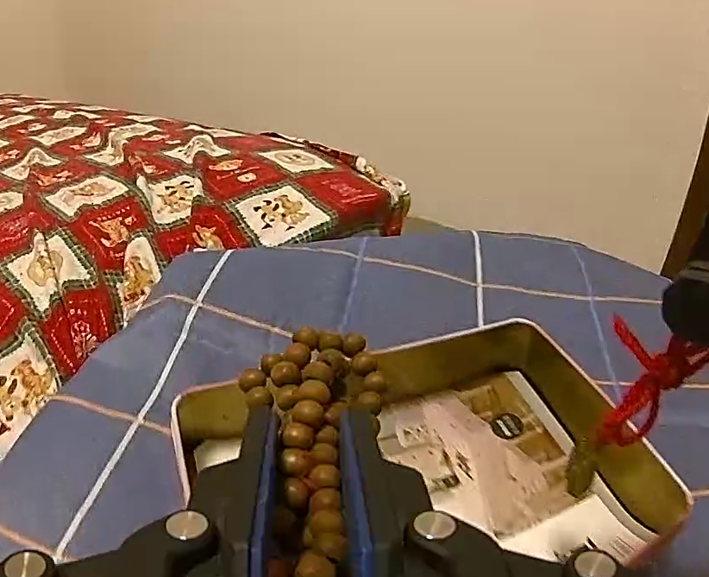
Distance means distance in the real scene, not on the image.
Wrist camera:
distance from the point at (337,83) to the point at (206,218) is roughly 116.0 centimeters
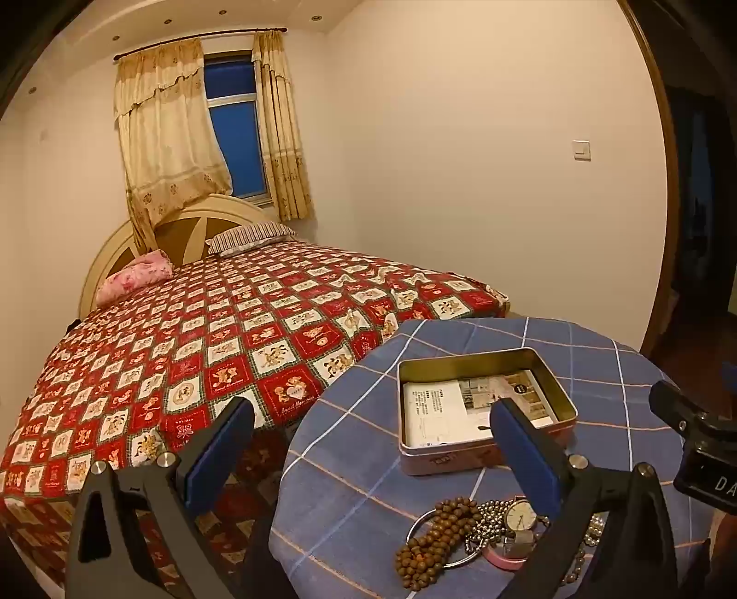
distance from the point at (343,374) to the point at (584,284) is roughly 130.7 centimeters
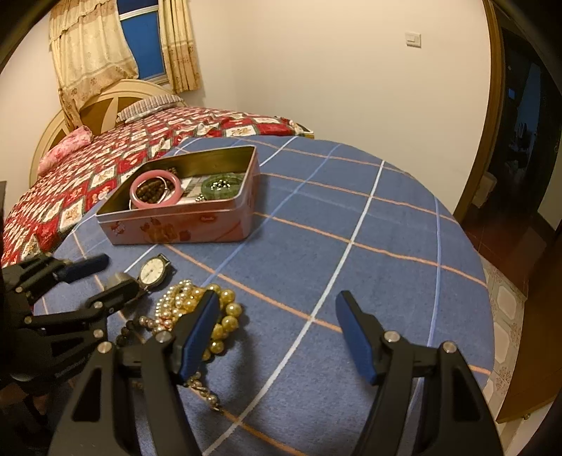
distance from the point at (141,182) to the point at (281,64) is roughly 175.2 centimeters
